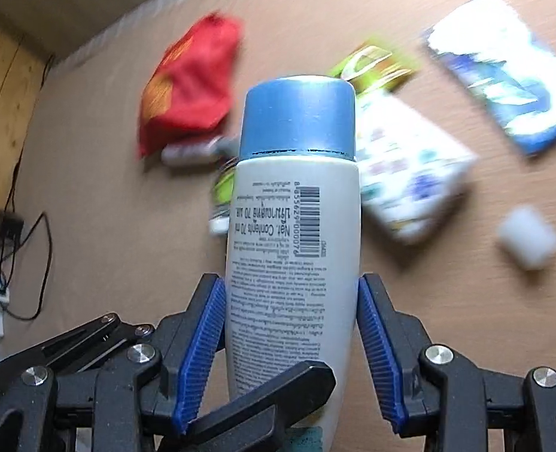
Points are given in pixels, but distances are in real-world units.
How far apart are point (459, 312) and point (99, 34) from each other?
56.0cm

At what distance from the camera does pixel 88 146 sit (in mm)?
409

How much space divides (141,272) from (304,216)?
24.4cm

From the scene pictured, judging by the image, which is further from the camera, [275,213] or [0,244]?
[0,244]

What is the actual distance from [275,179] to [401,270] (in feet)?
0.39

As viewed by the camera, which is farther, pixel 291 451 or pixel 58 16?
pixel 58 16

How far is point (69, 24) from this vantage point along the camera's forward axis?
1.359 feet

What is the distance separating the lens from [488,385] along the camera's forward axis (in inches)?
2.91

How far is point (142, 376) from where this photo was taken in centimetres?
7.7

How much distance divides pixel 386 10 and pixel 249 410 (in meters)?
0.27

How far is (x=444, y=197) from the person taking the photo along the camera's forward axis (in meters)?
0.17

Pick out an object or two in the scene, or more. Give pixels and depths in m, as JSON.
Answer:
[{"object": "white block", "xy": [529, 237], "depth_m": 0.152}, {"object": "blue-white pouch", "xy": [509, 73], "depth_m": 0.178}, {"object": "bottle", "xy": [296, 217], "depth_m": 0.108}]

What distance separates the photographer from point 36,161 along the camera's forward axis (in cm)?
51.2

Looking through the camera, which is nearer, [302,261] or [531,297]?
[302,261]

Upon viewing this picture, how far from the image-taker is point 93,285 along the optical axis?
34.8cm

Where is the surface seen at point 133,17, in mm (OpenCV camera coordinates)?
(-210, -288, 431)

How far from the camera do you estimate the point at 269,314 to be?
4.28 inches

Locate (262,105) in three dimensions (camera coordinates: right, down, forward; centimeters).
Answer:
(-0.5, -3.9, 11.6)
